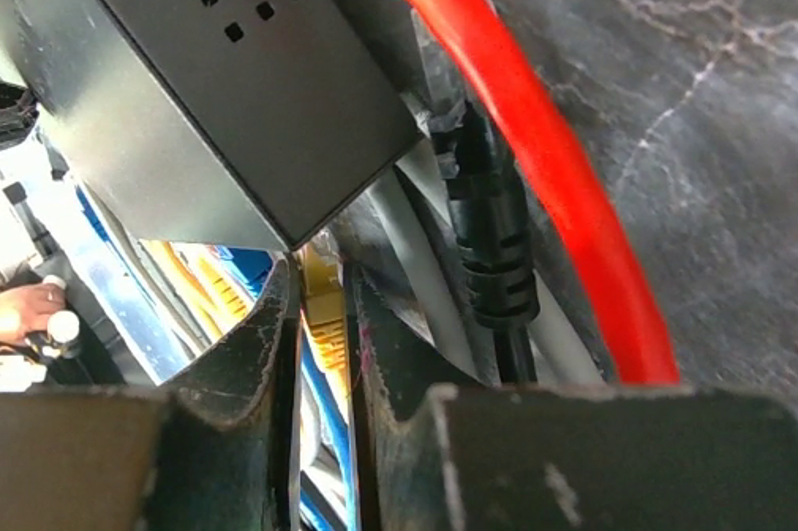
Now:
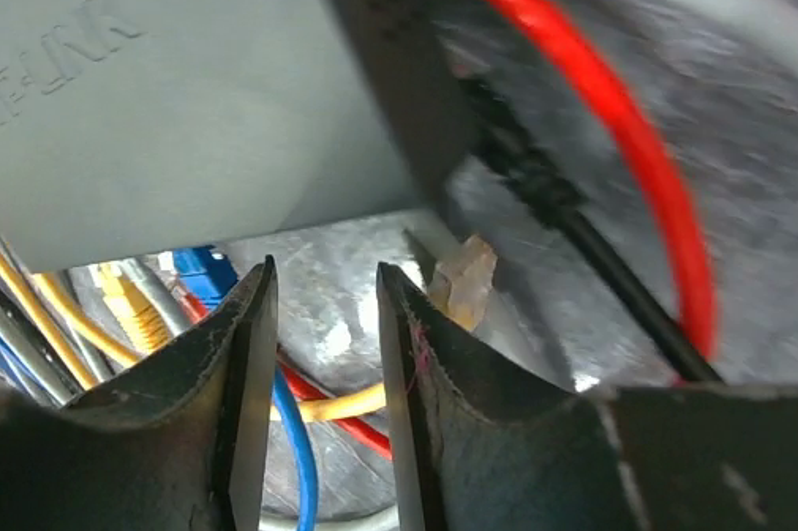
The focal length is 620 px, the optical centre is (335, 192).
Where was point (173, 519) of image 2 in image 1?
on the gripper
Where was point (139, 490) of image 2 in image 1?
on the gripper
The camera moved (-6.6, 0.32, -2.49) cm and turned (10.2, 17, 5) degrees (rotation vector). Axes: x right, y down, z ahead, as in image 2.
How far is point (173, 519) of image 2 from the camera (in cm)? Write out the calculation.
Match in image 1: it moves with the camera, so can't triangulate
Estimated depth ≈ 5.9 cm
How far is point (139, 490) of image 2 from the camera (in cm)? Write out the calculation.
Match in image 1: it moves with the camera, so can't triangulate
Estimated depth ≈ 5.1 cm
